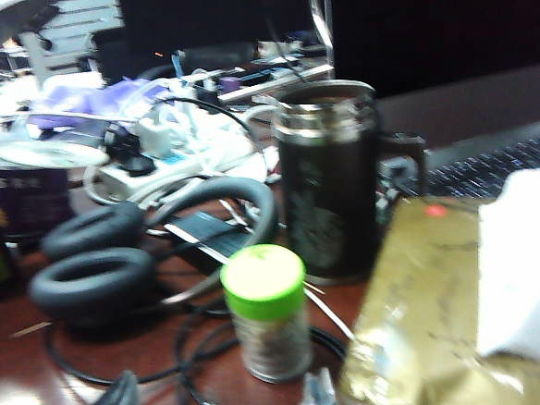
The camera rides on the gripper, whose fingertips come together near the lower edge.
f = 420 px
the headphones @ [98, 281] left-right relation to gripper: Left.
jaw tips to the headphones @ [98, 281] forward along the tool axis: 19.2 cm.
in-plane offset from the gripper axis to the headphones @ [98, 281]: 11.1 cm to the left, then 8.9 cm down.
